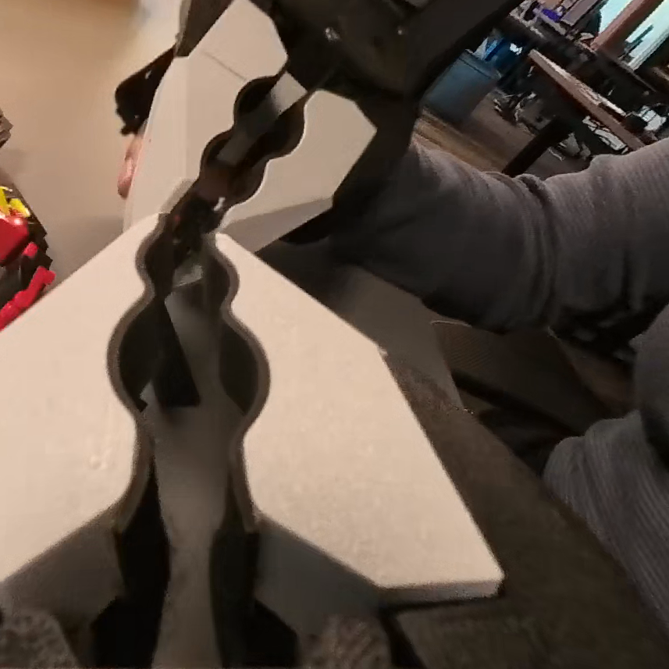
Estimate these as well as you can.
Measured from the camera, point (508, 495) is 81 mm away.
Point (478, 265) sits deeper in the scene than point (290, 346), by 318 mm.
Point (49, 57) is at a depth of 322 mm.
Relative to the camera, point (227, 27) sits at a depth of 184 mm.
The image puts point (430, 261) at a depth of 399 mm.
Seen from the camera, point (232, 119) lies at a depth of 173 mm.
